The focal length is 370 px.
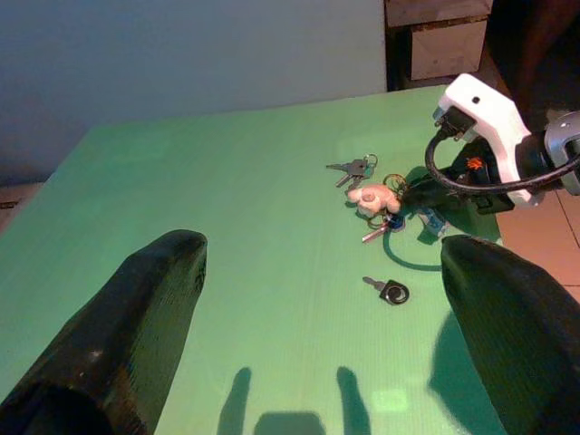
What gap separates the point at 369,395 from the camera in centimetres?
26.5

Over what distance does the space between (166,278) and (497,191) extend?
0.232 metres

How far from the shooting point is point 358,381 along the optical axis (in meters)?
0.273

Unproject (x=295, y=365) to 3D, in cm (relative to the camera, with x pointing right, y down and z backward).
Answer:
(0.3, 11.6, -29.0)

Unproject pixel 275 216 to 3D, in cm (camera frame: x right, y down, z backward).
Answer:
(-1.8, -0.3, -40.2)

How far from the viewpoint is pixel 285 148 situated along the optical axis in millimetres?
480

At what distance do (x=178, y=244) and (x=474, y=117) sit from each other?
0.798 feet

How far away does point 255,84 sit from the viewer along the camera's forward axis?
53.0 centimetres

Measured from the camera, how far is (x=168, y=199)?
46.1cm

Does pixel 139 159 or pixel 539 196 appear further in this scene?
pixel 139 159

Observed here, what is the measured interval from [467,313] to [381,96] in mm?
473

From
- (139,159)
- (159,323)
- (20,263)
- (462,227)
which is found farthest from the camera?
(139,159)

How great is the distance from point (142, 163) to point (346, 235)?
328 mm

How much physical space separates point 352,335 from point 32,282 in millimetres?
366

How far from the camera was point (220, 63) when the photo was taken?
1.676 feet

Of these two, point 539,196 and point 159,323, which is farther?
point 539,196

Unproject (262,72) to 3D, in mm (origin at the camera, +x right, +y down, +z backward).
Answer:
(-42, -206, -515)

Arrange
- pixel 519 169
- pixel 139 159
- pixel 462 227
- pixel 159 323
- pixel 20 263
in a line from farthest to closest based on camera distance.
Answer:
1. pixel 139 159
2. pixel 20 263
3. pixel 462 227
4. pixel 519 169
5. pixel 159 323

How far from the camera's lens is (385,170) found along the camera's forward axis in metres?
0.413

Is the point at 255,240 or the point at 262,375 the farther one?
the point at 255,240

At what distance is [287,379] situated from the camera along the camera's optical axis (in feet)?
0.934

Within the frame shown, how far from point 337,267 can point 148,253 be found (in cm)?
27.5

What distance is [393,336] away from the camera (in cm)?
28.9
